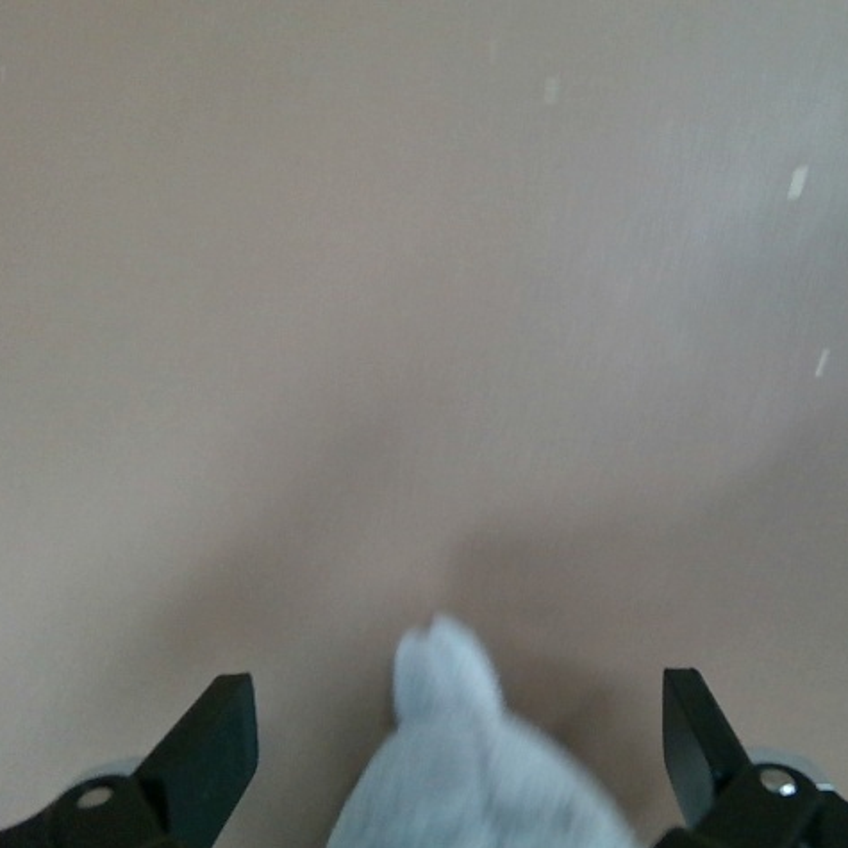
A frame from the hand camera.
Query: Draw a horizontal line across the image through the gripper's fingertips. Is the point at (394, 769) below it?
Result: yes
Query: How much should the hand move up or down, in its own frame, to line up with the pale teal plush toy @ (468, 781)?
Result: 3 centimetres down
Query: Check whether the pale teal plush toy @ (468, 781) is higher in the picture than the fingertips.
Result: no
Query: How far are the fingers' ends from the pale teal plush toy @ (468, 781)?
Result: approx 3 centimetres
